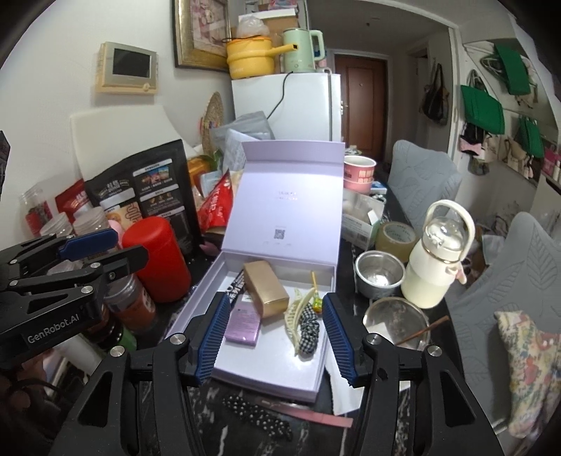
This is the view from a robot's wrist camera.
Kindly provide the distance between pixel (330, 372) and pixel (170, 241). (Unit: meters) Roughly is fine. Return JSON.
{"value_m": 0.32}
From where this photo was taken, how far away is pixel (230, 212), in meters? Roughly is fine. Return JSON.
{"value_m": 0.44}
What's the camera depth reading for pixel (154, 340), in meters? Roughly is fine. Return JSON.
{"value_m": 0.31}
Depth reading at pixel (262, 66), in meters? Roughly is fine. Return JSON.
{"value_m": 0.73}
How far into the scene is pixel (170, 241), counting from the camera, in meters? Roughly is fine. Return JSON.
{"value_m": 0.34}
